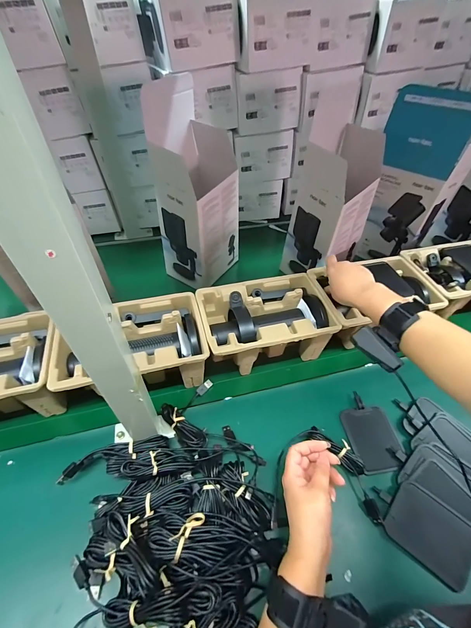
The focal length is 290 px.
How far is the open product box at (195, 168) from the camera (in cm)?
57.7
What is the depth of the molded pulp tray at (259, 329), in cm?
54.1
